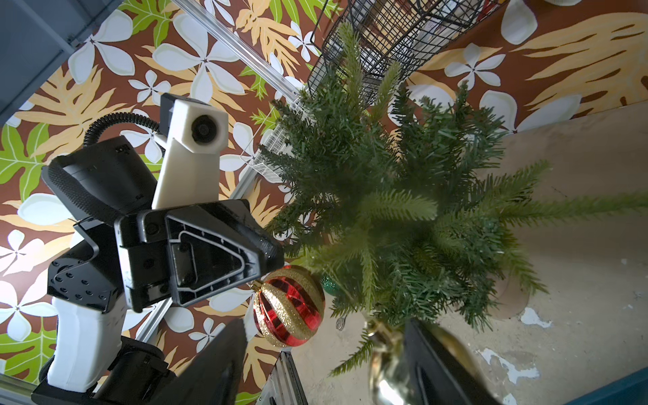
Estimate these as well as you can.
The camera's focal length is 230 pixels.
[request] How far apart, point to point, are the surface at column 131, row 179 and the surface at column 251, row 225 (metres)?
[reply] about 0.128 metres
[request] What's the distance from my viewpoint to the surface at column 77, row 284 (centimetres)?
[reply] about 23.3 centimetres
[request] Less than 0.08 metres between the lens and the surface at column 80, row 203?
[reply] no
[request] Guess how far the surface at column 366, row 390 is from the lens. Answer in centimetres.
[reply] about 43.9 centimetres
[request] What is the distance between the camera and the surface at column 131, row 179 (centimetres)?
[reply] about 20.4 centimetres
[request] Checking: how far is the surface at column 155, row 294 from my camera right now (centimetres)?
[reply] about 16.5 centimetres
